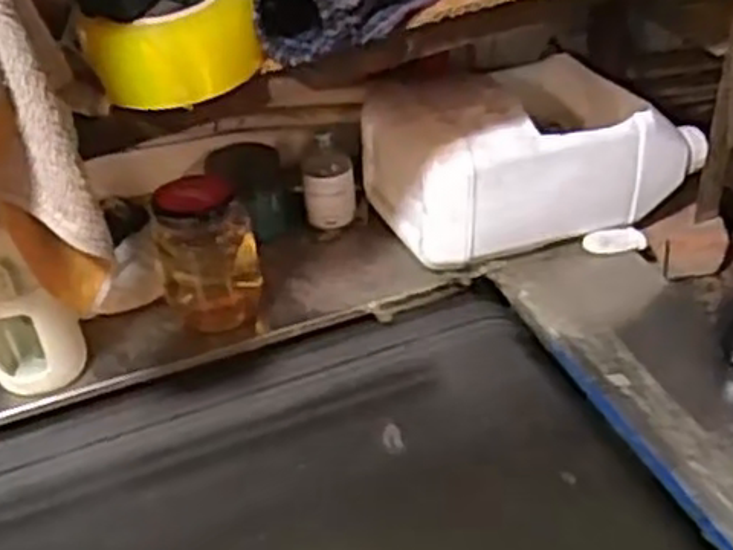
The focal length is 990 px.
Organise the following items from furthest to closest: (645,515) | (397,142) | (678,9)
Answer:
(678,9) → (397,142) → (645,515)

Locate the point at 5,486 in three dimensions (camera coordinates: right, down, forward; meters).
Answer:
(-0.274, 0.160, 0.745)

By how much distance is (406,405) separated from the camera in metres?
0.79

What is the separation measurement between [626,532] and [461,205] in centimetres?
30.7

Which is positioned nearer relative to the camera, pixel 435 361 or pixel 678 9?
pixel 435 361

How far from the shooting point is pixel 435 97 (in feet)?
2.97

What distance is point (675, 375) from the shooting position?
2.676 ft

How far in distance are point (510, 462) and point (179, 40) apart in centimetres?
37.8

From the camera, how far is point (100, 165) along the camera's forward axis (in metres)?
0.94

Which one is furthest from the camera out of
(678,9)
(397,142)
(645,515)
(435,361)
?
(678,9)

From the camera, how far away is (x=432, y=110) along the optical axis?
2.925ft

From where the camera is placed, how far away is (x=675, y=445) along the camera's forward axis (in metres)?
0.72

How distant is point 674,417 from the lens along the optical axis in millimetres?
746

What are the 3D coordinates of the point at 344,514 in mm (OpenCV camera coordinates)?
(-16, 171, 710)

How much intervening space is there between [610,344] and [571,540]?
19.2cm

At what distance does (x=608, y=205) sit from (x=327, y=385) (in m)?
0.31

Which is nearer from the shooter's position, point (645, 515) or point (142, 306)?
point (645, 515)

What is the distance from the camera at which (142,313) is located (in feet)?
2.95

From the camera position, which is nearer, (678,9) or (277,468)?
(277,468)

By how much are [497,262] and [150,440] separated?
0.35 metres

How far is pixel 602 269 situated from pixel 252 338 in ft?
1.05

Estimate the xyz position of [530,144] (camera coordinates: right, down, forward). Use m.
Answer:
(0.140, -0.111, 0.847)

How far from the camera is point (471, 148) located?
0.83 meters
